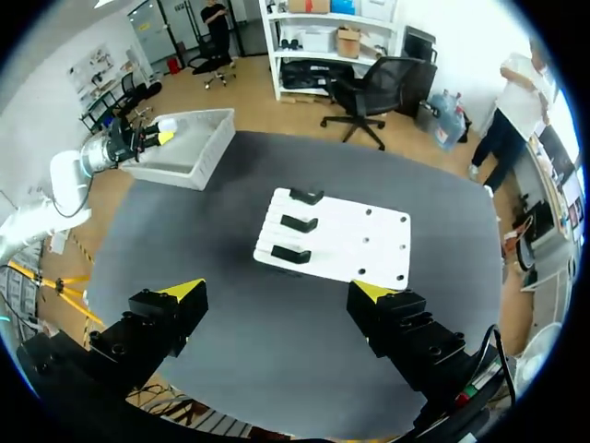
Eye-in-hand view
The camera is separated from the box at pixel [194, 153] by 51.5 cm.
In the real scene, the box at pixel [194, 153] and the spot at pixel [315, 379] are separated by 62.8 cm, point to point.
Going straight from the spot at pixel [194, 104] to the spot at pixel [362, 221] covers 265.2 cm.
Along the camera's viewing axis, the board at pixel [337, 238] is 35.5 cm out.
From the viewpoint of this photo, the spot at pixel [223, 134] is 46.4 cm away.
